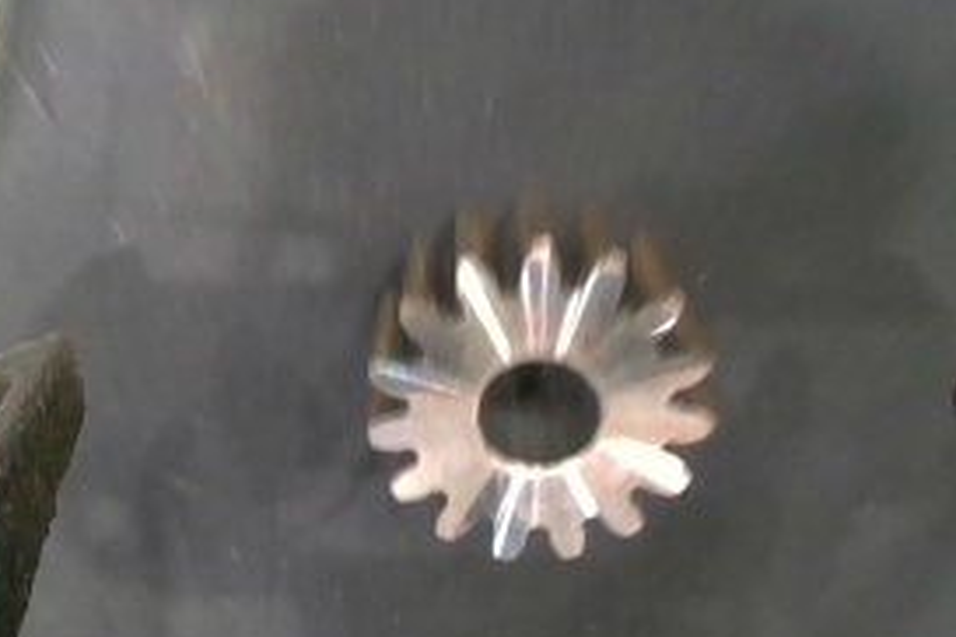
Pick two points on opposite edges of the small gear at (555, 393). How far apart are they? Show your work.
Actual size ≈ 3.7 cm
Endpoints: (379, 393), (681, 393)
Size in pixels = 681 − 379 = 302 px
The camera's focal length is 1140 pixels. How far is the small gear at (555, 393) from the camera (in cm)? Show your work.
Depth = focal length × actual size ÷ size in pixels = 1140 × 3.7 ÷ 302 = 14.0 cm
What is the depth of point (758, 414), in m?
0.17
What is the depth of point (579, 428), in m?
0.14
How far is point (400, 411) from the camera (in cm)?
14.3
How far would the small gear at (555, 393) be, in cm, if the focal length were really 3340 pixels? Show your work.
Depth = focal length × actual size ÷ size in pixels = 3340 × 3.7 ÷ 302 = 40.9 cm
